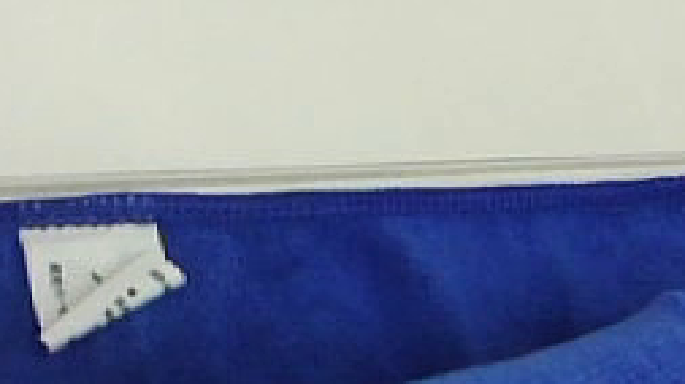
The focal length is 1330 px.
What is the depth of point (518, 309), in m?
0.270
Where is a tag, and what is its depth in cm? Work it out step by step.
Location: (90, 271)
Endpoints: (29, 292), (175, 263)
Size in the image = √((175 - 29)² + (292 - 263)²) = 149 px
True size ≈ 2.6 cm
Distance from the camera = focal length × true size / size in the image = 1330 × 2.6 / 149 = 23.2 cm
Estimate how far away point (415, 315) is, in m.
0.256
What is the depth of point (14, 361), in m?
0.215
